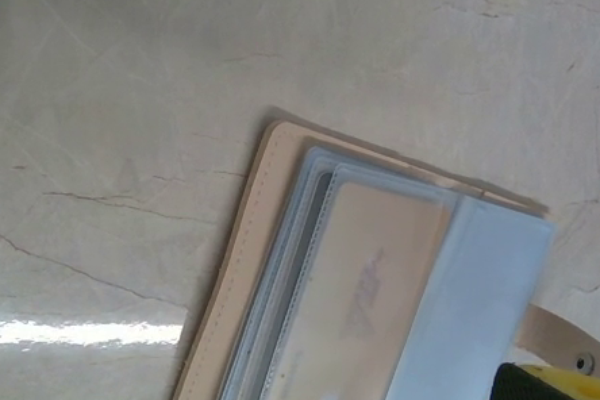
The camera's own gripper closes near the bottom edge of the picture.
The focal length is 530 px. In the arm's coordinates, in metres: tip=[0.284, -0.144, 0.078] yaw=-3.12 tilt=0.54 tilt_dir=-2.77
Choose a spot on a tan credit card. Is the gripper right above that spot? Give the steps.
Tan credit card: pixel (376, 252)
Spot straight below the gripper: (118, 268)
Error right in the picture ~ 0.084 m
Error up in the picture ~ -0.009 m (measured in the arm's xy plane; from this camera angle, the point appears above the landing spot)
Picture right, in the arm's axes = (cos(yaw), sin(yaw)) = (cos(-3.12), sin(-3.12)) = (-1.000, -0.022)
Picture up, in the arm's axes = (-sin(yaw), cos(yaw)) = (0.022, -1.000)
Move = error right * picture right + error up * picture up = 0.084 * (-1.000, -0.022) + (-0.009) * (0.022, -1.000) = (-0.084, 0.007) m
Target = tip + move = (0.284, -0.144) + (-0.084, 0.007) = (0.200, -0.137) m
Distance to move = sqrt((-0.084)**2 + 0.007**2) = 0.084 m
Lined up (within 0.02 m)? 0.084 >= 0.02, so no
